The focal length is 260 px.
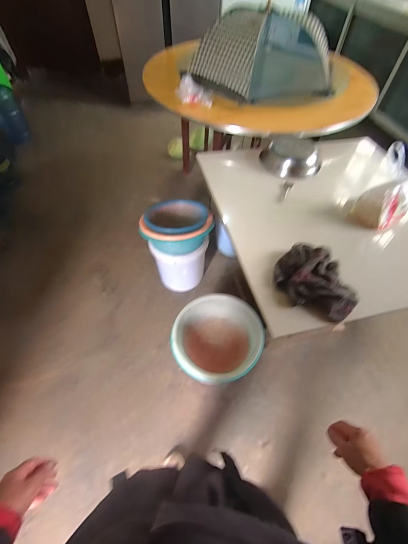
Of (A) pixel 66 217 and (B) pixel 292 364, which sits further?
(A) pixel 66 217

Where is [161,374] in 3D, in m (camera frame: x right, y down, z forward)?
(-0.201, 0.479, 1.213)

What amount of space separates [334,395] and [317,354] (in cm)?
18.7

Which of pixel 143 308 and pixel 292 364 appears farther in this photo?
pixel 143 308

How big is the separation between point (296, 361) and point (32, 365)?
50.58 inches

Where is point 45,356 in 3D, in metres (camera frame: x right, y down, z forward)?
(-0.786, 0.418, 1.282)

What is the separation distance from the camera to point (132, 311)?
1.42 meters

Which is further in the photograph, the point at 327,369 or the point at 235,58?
the point at 327,369

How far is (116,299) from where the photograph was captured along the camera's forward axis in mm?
1462

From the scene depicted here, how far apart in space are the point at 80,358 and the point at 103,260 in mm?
584

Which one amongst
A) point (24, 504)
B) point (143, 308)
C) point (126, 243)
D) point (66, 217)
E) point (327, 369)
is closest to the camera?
point (24, 504)

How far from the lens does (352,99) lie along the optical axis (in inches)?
47.53

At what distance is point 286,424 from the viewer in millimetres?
1128

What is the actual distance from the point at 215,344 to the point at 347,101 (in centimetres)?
125.5

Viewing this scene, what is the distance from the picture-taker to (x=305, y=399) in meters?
1.19

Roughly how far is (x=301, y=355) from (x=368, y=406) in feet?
1.15

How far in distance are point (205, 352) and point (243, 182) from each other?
0.67 meters

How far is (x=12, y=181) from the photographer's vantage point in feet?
5.93

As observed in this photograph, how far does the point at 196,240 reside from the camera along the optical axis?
45.52 inches

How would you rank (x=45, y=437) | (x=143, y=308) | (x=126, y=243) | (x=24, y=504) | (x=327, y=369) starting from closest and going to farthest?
(x=24, y=504) → (x=45, y=437) → (x=327, y=369) → (x=143, y=308) → (x=126, y=243)

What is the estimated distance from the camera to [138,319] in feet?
4.55

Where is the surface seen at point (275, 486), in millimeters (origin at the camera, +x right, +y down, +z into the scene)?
(270, 813, 981)

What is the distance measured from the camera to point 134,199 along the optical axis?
6.399ft
